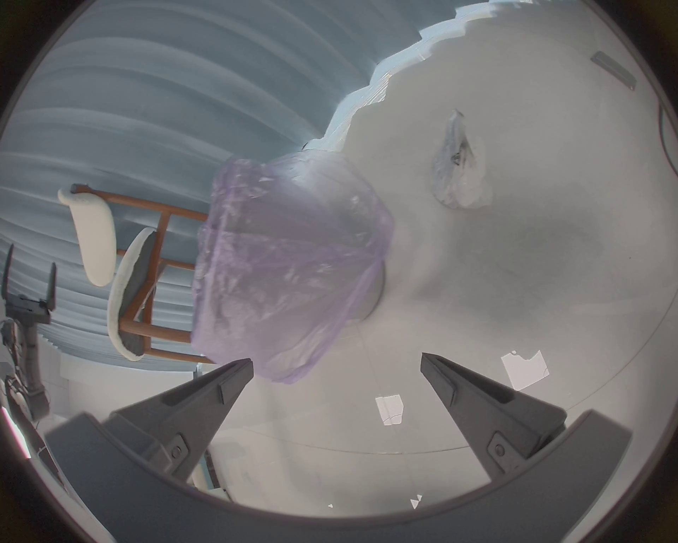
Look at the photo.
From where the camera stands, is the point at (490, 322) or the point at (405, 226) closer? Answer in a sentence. Comparing the point at (490, 322) and the point at (405, 226), the smaller distance from the camera belongs to the point at (490, 322).
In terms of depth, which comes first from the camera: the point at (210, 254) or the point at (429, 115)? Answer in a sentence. In the depth comparison of the point at (210, 254) and the point at (429, 115), the closer one is the point at (210, 254).
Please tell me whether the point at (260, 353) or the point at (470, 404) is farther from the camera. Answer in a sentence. In this photo, of the point at (260, 353) and the point at (470, 404), the more distant one is the point at (260, 353).
